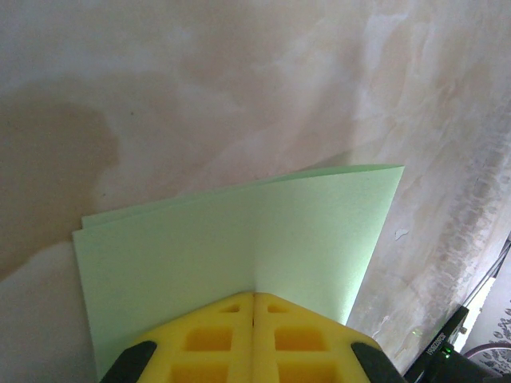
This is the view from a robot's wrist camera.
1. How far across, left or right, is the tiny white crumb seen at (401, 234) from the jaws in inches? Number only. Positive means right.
+3.0
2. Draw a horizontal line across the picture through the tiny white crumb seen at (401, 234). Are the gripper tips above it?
no
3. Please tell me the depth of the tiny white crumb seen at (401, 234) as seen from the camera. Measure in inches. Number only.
6.3
